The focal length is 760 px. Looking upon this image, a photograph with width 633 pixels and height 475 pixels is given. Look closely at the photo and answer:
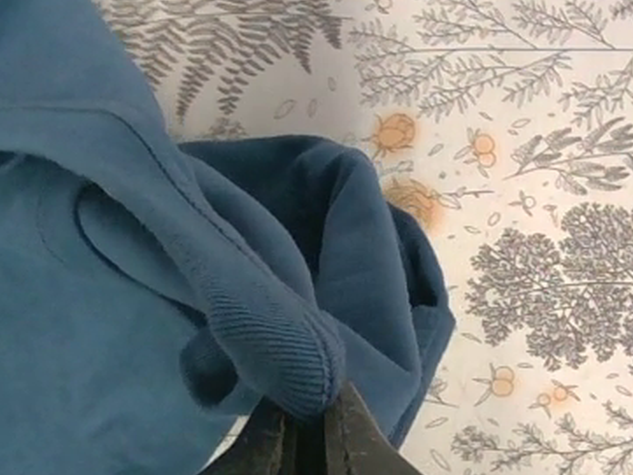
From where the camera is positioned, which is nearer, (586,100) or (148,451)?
(148,451)

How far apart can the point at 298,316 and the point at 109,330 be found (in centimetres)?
23.9

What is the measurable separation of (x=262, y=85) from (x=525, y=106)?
0.131 meters

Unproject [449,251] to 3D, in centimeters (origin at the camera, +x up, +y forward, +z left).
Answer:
(-0.7, 37.6, -6.6)

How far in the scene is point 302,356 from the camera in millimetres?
134

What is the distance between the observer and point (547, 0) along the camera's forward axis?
391mm

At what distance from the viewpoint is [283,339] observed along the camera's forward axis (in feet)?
0.443

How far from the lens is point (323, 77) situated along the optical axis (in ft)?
1.244

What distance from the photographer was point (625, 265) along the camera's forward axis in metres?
0.382

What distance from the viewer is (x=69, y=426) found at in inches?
13.90

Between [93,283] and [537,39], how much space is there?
0.249m

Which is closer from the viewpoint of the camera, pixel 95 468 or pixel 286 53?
pixel 95 468

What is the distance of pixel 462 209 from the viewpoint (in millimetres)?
379

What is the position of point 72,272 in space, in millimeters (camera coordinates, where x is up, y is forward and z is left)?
(-17, 351, 113)

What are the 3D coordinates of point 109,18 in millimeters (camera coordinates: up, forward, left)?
(105, 374, 100)

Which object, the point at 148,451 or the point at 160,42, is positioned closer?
the point at 148,451

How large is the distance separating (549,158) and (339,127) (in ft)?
0.350

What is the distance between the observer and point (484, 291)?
376mm

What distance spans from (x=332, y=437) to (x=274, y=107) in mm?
283

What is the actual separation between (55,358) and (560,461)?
25.3 centimetres

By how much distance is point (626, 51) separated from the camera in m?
0.391
